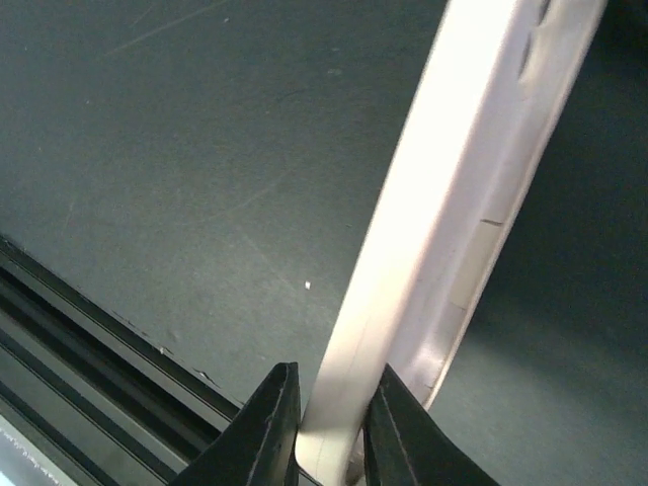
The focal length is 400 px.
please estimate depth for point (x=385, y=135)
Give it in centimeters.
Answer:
14.6
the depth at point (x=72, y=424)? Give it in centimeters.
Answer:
21.1
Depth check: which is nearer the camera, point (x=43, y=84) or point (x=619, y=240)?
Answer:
point (x=619, y=240)
